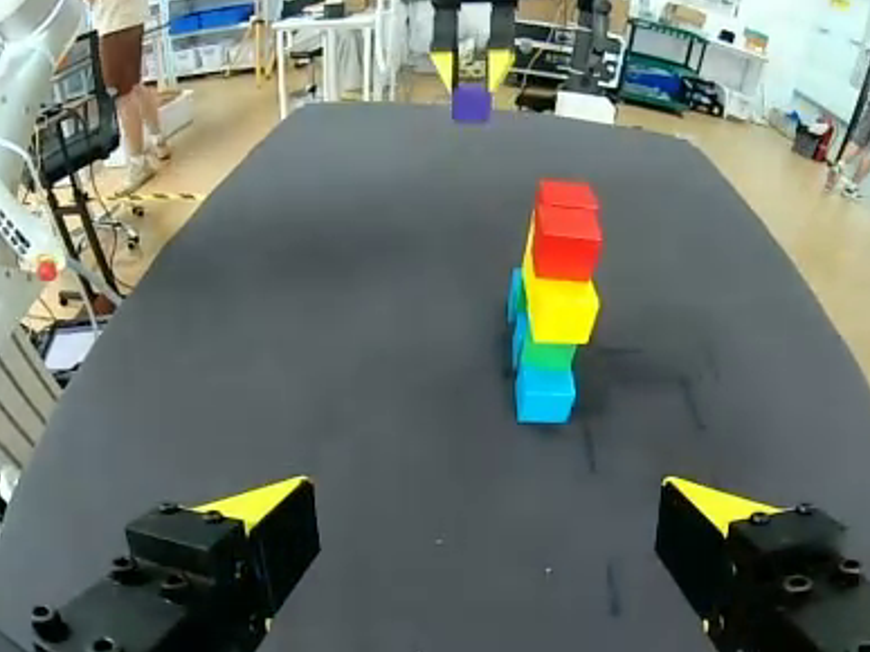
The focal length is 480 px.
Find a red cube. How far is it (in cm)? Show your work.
Pixel: (567, 243)
Edge pixels: (567, 207), (567, 279)
Apparent size = 279 - 207 = 72 px
Real size ~ 3.9 cm
Distance from the camera = focal length * real size / apparent size = 480 * 3.9 / 72 = 26.0 cm
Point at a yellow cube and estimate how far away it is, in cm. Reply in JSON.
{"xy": [563, 306], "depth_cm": 24.9}
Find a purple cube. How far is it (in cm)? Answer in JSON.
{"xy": [473, 100], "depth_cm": 37.0}
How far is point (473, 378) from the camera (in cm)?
31.1
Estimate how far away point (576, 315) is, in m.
0.25
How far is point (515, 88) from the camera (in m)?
3.28
